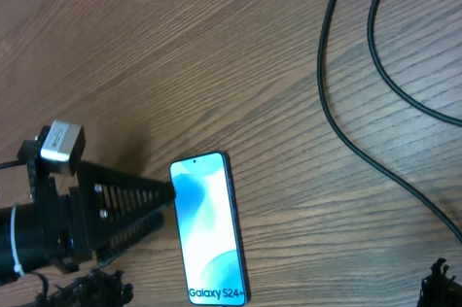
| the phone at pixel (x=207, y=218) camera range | 33.0 centimetres. |
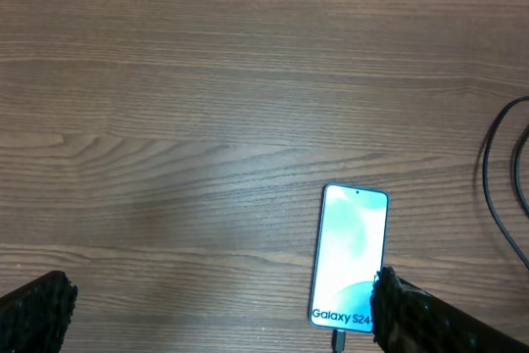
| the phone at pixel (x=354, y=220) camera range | 36.0 centimetres. |
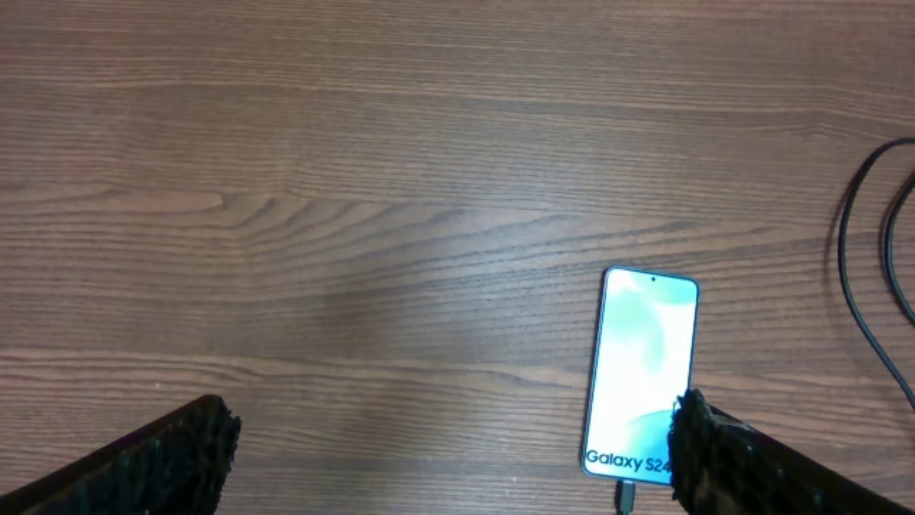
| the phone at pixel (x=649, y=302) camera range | 36.0 centimetres. |
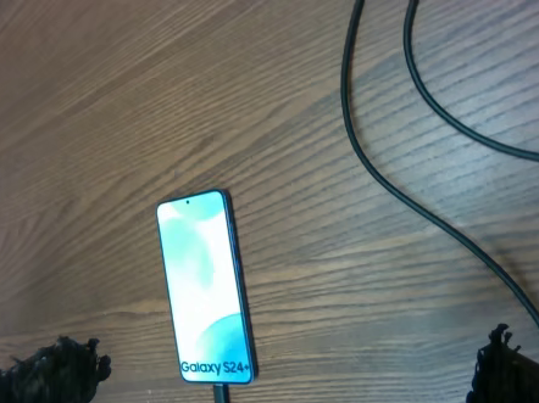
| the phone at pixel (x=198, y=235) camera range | 33.1 centimetres. |
